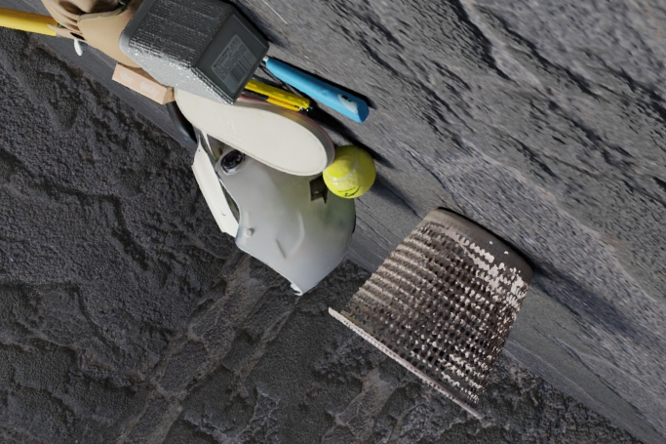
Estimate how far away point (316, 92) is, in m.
0.906
